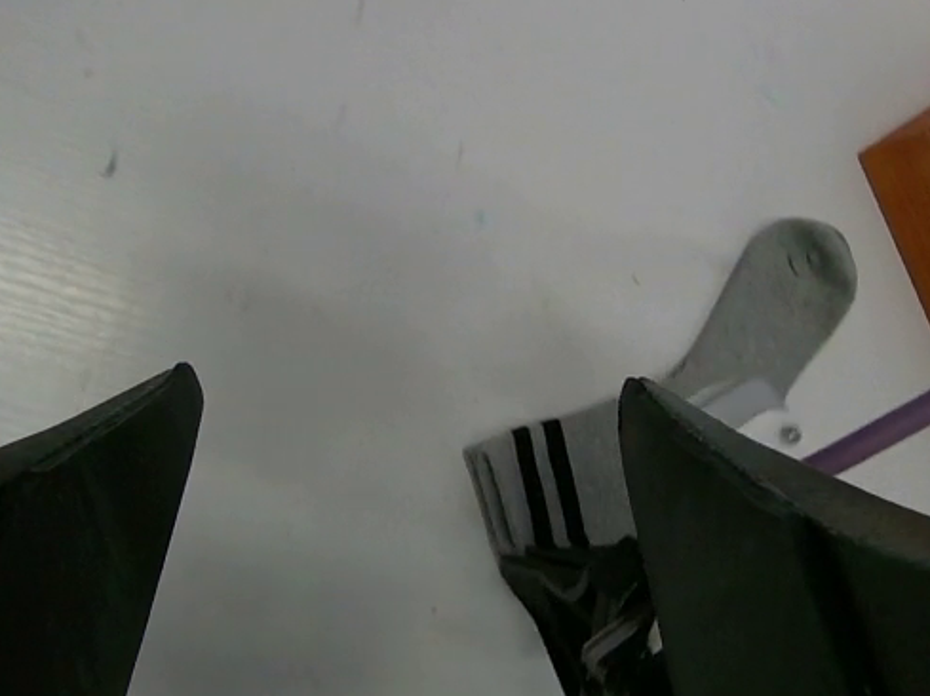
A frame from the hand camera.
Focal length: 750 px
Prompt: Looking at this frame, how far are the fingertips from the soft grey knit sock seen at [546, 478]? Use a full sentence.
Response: Measured from the fingertips, the soft grey knit sock seen at [546, 478] is 246 mm away.

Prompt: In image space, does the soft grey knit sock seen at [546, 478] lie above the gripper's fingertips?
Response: No.

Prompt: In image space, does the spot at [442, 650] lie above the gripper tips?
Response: No.

